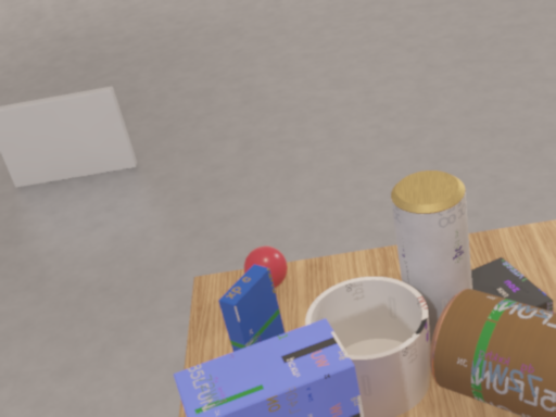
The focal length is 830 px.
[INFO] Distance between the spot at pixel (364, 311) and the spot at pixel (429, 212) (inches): 4 in
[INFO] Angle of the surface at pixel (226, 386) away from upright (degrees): 90°
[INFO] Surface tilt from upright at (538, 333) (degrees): 78°
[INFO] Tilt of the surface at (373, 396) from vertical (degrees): 4°
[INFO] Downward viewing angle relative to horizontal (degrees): 33°
